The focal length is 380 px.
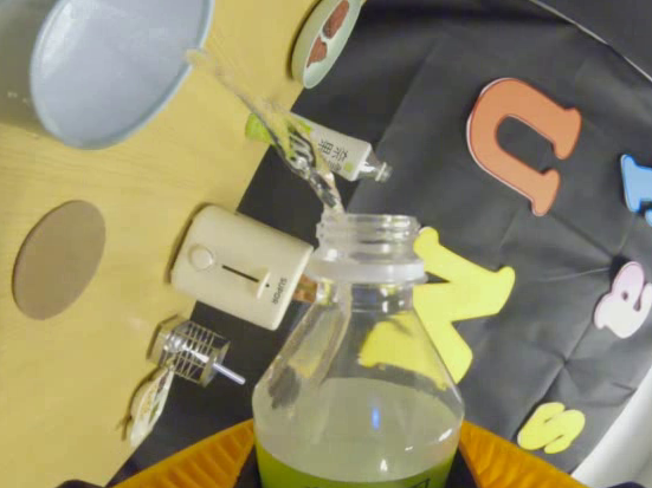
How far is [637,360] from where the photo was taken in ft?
2.83

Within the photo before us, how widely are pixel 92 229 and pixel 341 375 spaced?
321 millimetres

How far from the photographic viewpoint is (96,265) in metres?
0.34

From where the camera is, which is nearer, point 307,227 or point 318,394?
point 318,394

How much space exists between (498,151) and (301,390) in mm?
795

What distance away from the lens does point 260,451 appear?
9.5 centimetres

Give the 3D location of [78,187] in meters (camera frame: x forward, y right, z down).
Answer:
(0.262, -0.204, -0.056)

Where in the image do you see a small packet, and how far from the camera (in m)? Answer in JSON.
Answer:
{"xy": [323, 147], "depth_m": 0.481}

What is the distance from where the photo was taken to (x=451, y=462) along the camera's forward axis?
94mm

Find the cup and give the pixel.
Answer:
[92,43]

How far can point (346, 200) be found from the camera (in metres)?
0.73

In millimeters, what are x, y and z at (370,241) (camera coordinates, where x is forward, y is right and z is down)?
(99, 12, -1)

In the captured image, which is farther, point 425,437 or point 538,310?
point 538,310

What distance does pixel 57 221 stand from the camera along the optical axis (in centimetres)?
25.2

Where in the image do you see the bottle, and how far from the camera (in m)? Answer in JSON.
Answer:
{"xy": [359, 421], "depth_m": 0.086}

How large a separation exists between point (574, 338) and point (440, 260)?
492 millimetres

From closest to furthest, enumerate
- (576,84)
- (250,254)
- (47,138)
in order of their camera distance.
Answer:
(47,138), (250,254), (576,84)

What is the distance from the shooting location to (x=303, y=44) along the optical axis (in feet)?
1.57

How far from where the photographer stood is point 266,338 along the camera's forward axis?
75.1 centimetres

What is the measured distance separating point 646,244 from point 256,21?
1137 millimetres
